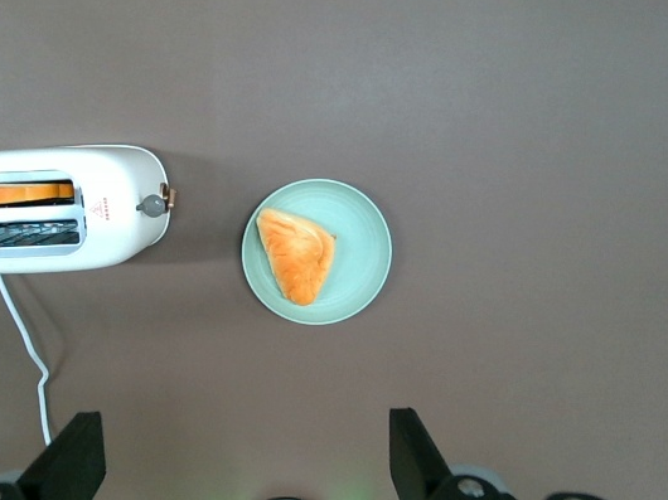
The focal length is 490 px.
- Is the green plate near column 339, row 207 less likely than the triangular pastry to fit entirely within the robot hand?
A) yes
B) no
- A
- Which direction, as seen by the camera, would carry the toaster toward the triangular pastry rather than away from it: right or left?
A) right
B) left
- A
- For someone behind the camera facing the same way, is the toaster on their left-hand side?
A) yes
B) no
- A
- If claim one is that the green plate near column 339, row 207 is narrower than the triangular pastry and claim two is that the green plate near column 339, row 207 is wider than the triangular pastry, which is accurate, claim two or claim one?
A) claim two
B) claim one
- A
